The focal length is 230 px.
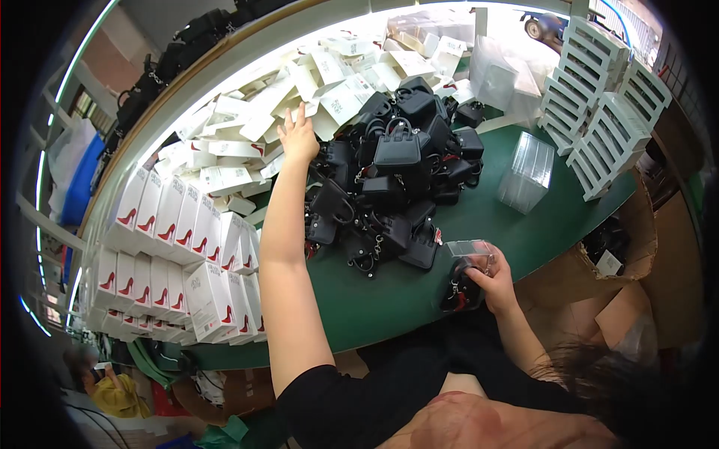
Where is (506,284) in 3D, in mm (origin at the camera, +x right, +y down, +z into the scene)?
(231, 98, 327)

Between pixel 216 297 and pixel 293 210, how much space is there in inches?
8.65

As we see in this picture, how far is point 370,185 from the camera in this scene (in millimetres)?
428

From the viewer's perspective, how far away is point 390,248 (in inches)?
20.06

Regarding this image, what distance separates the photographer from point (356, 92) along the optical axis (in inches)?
20.64

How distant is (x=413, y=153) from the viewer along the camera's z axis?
13.93 inches

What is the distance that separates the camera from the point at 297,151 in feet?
1.313

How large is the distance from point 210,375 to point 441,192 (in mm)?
1162

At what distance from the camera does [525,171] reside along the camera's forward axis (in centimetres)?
37.5

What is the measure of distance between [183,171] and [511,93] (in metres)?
1.000

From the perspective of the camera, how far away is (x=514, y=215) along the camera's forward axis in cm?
50.7

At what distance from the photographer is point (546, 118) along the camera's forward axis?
478 mm

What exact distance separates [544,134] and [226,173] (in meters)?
0.970

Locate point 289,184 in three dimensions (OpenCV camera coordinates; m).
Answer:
(-0.133, -0.070, 0.371)

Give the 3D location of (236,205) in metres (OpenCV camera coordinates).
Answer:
(-0.381, -0.059, 0.587)

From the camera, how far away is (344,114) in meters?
0.536

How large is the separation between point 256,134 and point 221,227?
23.3 cm
